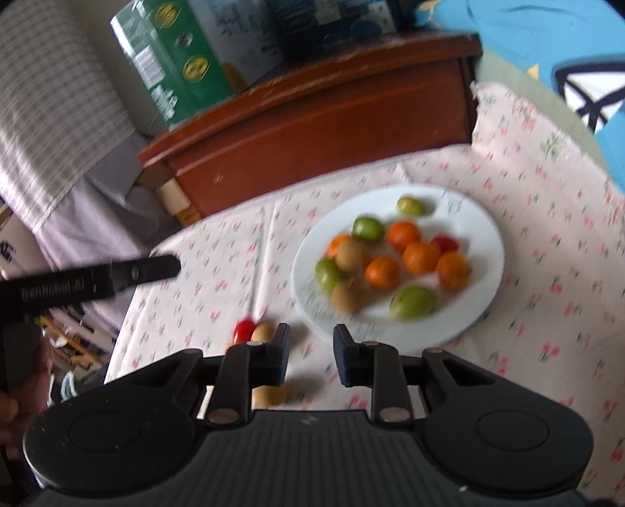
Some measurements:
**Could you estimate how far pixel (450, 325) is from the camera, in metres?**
Somewhere near 0.197m.

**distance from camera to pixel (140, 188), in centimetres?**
It's about 55.0cm away.

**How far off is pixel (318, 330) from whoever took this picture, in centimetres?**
23.7cm.

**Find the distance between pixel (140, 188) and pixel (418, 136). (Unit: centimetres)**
The distance is about 56.0cm.

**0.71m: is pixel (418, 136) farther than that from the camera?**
no

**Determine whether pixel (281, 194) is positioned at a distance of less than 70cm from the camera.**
yes

